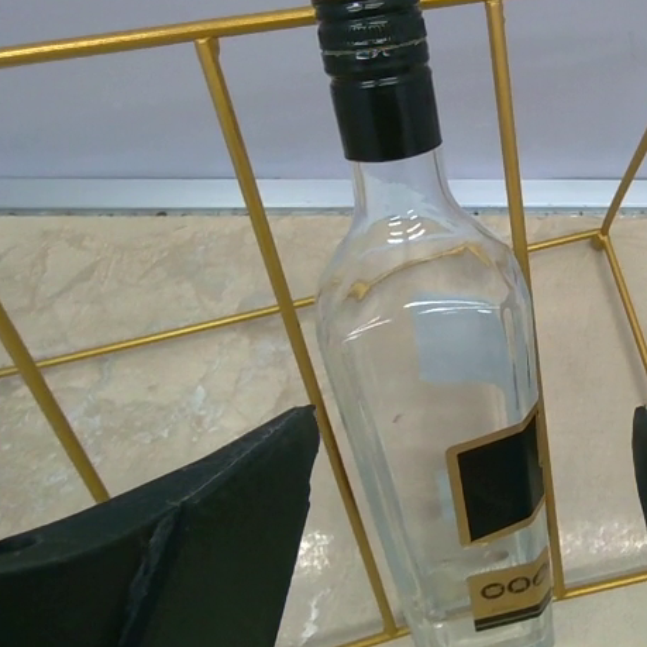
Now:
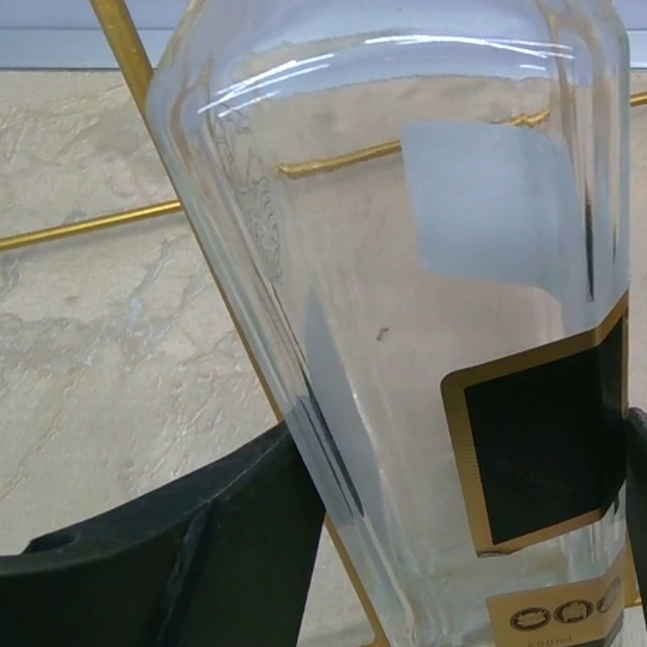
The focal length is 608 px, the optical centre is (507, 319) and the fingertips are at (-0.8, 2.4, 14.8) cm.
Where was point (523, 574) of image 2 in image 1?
[488, 561]
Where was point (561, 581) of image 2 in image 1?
[510, 564]
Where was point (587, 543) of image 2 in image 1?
[524, 539]
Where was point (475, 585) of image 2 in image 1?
[460, 570]
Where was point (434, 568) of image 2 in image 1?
[437, 560]
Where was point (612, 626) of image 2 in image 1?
[544, 596]
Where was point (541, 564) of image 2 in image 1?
[498, 554]
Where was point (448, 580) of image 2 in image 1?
[445, 567]
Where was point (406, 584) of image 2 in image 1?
[417, 571]
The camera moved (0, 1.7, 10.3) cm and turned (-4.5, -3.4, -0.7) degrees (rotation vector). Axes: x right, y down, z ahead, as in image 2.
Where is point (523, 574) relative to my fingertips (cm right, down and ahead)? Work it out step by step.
Match in image 1: (488, 561)
Lens distortion: small
Corrected for the turn = (488, 561) rotated by (4.5, 3.4, 0.7) degrees = (522, 507)
Parallax in y = 507 - 574 = -67 px
Pixels from centre = 507 - 319 = 188 px
Depth = (focal length · move down - pixels from centre · move ahead) / parallax = (608 · 1.7 - 188 · 10.3) / (-67) = (1033.6 - 1936.4) / (-67) = -902.8 / (-67) = 13.5 cm
Right of the camera = (x - centre x) · depth / focal length = (523 - 507) · 13.5 / 608 = 0.4 cm
Down from the camera = (y - centre y) · depth / focal length = (574 - 319) · 13.5 / 608 = 5.7 cm
From the fingertips = (right, down, depth) - fingertips = (0.4, 5.7, 13.5) - (-0.8, 2.4, 14.8) = (1.2, 3.3, -1.3) cm
Would closing now pinch that exact spot? maybe
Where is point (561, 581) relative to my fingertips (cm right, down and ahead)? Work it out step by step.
Match in image 1: (510, 564)
Lens distortion: small
Corrected for the turn = (510, 564) rotated by (4.5, 3.4, 0.7) degrees = (543, 511)
Parallax in y = 511 - 581 = -70 px
Pixels from centre = 511 - 319 = 192 px
Depth = (focal length · move down - pixels from centre · move ahead) / parallax = (608 · 1.7 - 192 · 10.3) / (-70) = (1033.6 - 1977.6) / (-70) = -944 / (-70) = 13.5 cm
Right of the camera = (x - centre x) · depth / focal length = (561 - 507) · 13.5 / 608 = 1.2 cm
Down from the camera = (y - centre y) · depth / focal length = (581 - 319) · 13.5 / 608 = 5.8 cm
From the fingertips = (right, down, depth) - fingertips = (1.2, 5.8, 13.5) - (-0.8, 2.4, 14.8) = (2.0, 3.4, -1.3) cm
Would closing now pinch that exact spot? maybe
